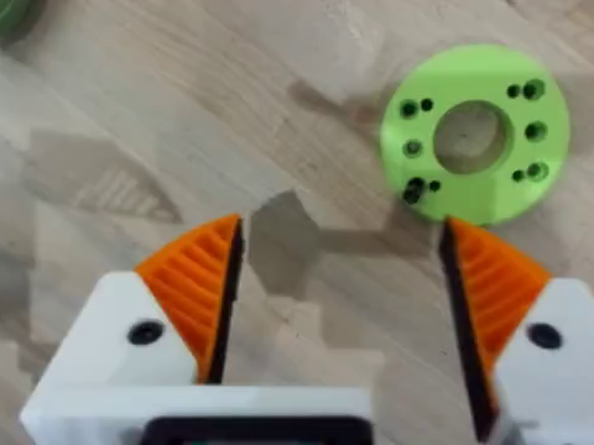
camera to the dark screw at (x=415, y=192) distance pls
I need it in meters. roughly 0.223m
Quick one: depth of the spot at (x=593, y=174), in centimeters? roughly 22.1cm
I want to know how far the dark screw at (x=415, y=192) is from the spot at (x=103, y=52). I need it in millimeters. roughly 192mm
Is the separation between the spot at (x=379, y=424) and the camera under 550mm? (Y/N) Y
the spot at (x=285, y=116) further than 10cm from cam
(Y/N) Y
